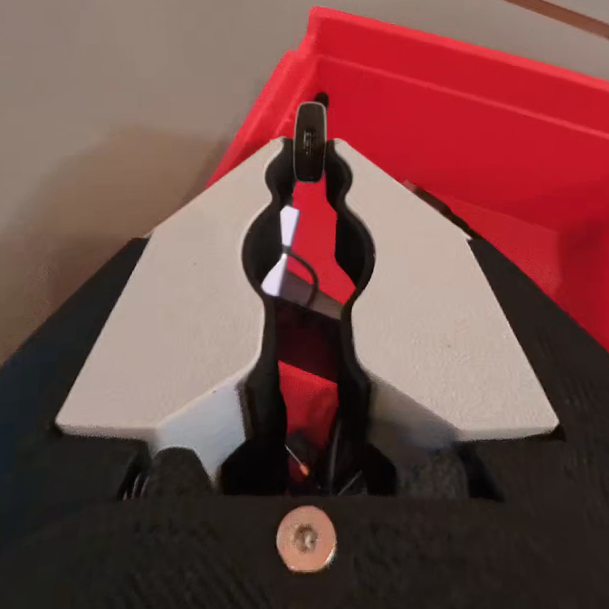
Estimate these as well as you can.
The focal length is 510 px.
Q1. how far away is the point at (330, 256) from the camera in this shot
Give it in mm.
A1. ~289 mm

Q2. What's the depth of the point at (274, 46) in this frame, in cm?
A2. ~35.4 cm

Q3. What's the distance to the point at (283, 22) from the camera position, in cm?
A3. ~36.4 cm

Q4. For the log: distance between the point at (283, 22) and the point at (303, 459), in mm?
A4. ~312 mm

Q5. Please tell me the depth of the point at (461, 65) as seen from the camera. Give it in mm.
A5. ~221 mm

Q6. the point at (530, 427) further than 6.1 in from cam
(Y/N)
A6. N

